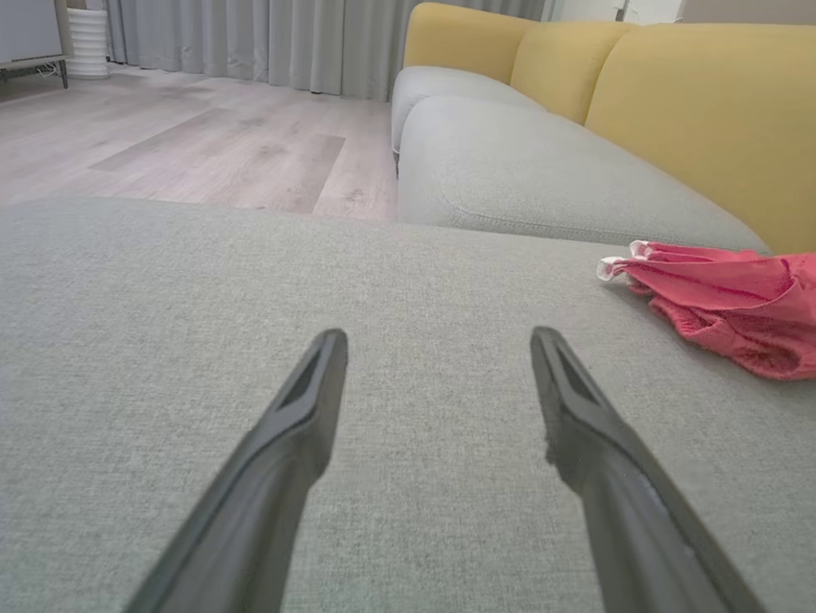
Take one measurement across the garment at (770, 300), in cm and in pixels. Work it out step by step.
Actual size ≈ 7.5 cm
Edges: (765, 377), (774, 256)
Apparent size = √((774 − 765)² + (377 − 256)²) = 121 px
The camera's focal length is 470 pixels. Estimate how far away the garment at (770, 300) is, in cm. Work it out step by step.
Depth = focal length × actual size ÷ apparent size = 470 × 7.5 ÷ 121 = 29.1 cm
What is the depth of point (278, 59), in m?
3.380
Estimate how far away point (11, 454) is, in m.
0.179
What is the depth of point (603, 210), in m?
0.686
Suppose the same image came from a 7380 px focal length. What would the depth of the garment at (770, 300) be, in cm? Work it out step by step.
Depth = focal length × actual size ÷ apparent size = 7380 × 7.5 ÷ 121 = 457.4 cm
